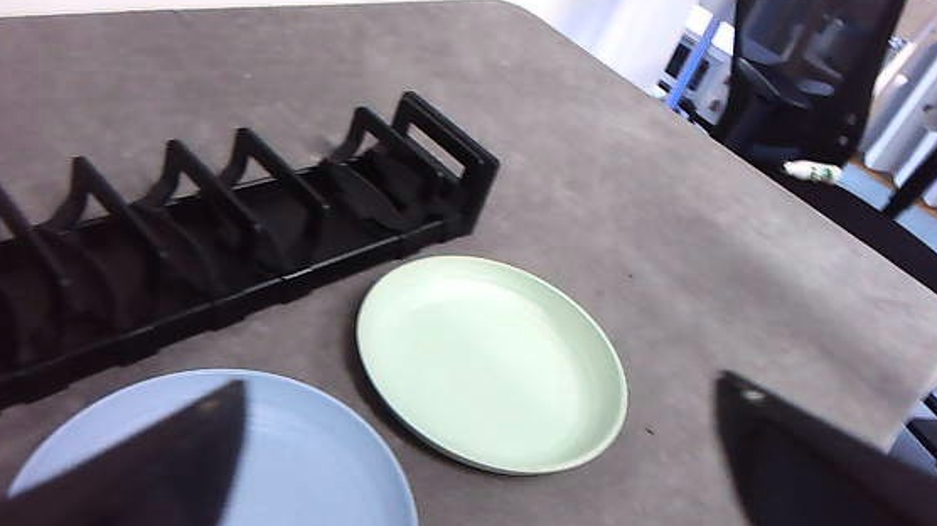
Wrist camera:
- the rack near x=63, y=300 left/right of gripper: Left
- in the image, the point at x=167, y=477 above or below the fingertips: Below
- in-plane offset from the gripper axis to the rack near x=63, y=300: 8.8 inches left, 3.9 inches down
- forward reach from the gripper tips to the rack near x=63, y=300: 10.2 inches
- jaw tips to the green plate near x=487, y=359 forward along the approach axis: 15.3 inches
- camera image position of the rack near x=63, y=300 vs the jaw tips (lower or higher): Higher
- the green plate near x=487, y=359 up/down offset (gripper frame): 8.1 inches down
